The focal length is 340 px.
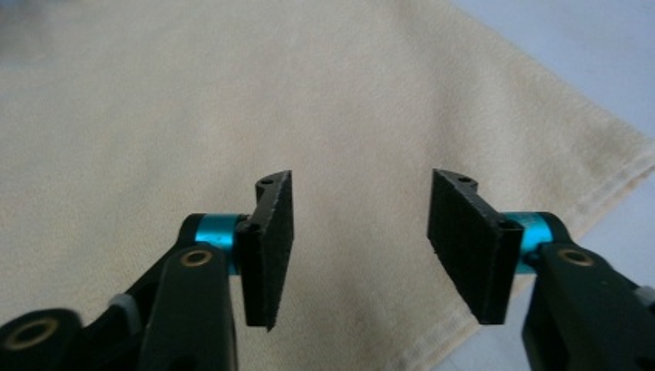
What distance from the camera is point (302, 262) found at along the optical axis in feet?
0.49

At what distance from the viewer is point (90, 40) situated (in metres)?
0.24

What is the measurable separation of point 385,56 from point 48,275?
0.21 meters

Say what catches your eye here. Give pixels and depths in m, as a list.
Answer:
- towel [192,116]: 0.194 m

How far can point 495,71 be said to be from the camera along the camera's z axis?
0.636 feet

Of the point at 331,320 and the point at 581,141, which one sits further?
the point at 581,141

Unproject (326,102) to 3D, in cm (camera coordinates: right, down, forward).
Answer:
(0.0, -4.7, 19.1)

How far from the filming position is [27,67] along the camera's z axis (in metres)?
0.23

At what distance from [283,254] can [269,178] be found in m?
0.02

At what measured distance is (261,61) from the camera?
0.21m

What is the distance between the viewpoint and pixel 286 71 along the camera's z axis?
0.21m

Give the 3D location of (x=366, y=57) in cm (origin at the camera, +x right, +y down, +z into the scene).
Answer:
(2.5, -7.8, 20.7)

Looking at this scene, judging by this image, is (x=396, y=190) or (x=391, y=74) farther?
(x=391, y=74)

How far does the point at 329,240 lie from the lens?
152mm

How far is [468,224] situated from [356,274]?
73 mm

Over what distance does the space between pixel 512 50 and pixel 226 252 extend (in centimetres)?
20.8

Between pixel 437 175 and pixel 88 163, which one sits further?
pixel 88 163

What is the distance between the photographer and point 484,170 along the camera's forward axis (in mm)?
164
